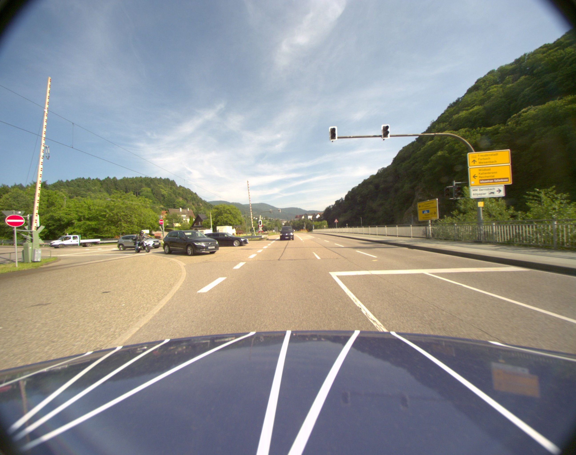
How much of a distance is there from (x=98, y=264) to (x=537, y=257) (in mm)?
20455

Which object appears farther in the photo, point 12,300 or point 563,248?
point 563,248

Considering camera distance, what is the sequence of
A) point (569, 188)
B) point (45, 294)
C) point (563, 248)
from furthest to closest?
point (569, 188) → point (563, 248) → point (45, 294)

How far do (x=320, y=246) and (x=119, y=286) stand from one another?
55.3 feet

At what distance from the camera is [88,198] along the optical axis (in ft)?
155

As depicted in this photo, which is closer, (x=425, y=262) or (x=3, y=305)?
(x=3, y=305)

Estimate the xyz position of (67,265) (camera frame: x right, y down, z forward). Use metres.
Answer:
(-12.62, 2.02, 11.54)

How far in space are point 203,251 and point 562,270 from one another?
49.4 feet

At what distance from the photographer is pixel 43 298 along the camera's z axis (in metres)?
5.34

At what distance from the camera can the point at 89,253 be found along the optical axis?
2152 centimetres

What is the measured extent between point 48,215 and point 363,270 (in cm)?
6922

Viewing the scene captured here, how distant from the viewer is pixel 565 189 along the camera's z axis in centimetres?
5108

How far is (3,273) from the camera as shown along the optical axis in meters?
9.25

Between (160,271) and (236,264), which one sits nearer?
(160,271)

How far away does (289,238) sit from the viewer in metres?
26.9

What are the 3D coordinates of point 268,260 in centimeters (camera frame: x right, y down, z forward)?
(-113, 164, 1080)

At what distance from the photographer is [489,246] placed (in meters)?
10.9

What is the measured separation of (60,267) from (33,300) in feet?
24.7

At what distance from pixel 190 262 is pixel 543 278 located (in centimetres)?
1404

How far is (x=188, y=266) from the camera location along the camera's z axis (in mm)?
9660

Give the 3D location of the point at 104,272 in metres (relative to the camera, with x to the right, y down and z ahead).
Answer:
(-7.84, 1.80, 8.57)

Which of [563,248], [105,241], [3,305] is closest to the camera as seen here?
[3,305]

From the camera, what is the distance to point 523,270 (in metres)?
6.72
